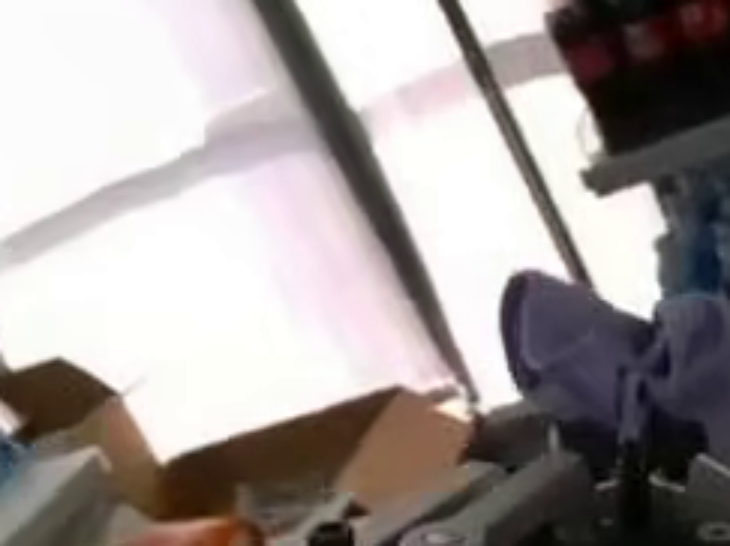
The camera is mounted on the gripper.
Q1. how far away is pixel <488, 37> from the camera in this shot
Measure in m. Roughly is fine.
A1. 1.71 meters or so.

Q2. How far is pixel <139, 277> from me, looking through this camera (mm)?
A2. Somewhere near 2434 millimeters.

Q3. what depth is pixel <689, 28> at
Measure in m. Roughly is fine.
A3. The camera is 1.04 meters from pixel <689, 28>.

